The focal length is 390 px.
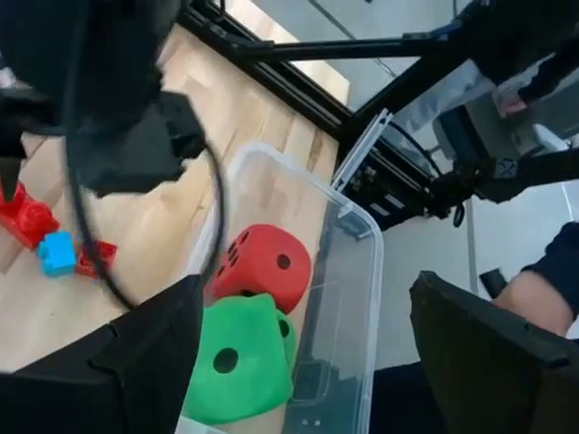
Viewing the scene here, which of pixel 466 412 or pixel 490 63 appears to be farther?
pixel 490 63

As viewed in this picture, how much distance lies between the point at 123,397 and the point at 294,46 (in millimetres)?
602

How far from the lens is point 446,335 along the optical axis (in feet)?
0.283

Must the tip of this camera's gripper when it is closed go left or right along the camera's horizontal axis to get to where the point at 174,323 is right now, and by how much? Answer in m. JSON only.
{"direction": "left", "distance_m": 0.028}

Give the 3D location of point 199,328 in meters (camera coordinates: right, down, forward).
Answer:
(-0.023, 0.029, 0.099)

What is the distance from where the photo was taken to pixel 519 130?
198.2 cm

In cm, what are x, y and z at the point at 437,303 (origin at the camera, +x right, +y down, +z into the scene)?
(3.3, 2.0, 9.0)

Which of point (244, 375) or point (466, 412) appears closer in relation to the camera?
point (466, 412)

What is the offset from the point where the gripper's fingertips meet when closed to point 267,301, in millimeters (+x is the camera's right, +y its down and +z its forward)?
(-22, 46, 191)

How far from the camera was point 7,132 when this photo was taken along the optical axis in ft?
0.716

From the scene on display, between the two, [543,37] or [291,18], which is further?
[291,18]

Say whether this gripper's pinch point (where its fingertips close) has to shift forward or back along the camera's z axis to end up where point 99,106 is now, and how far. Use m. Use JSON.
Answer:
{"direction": "forward", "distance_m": 0.059}

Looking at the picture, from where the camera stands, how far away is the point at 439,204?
2.603 feet

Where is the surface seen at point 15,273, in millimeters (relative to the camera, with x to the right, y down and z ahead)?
(-245, 50, 333)

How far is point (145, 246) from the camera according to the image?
416mm

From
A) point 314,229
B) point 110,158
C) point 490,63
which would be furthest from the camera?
point 490,63

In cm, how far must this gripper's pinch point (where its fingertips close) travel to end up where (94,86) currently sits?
12.8

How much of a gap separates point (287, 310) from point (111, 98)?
0.292 meters

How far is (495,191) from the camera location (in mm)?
706

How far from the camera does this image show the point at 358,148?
64.3 cm

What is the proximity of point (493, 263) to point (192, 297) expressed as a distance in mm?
2944

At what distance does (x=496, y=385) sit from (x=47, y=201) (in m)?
0.412

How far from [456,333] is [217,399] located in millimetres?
222

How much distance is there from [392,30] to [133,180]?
10.682ft

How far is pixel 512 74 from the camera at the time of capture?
53.5cm

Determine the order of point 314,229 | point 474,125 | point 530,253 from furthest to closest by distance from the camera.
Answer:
point 530,253 → point 474,125 → point 314,229

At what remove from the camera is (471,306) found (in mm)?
83
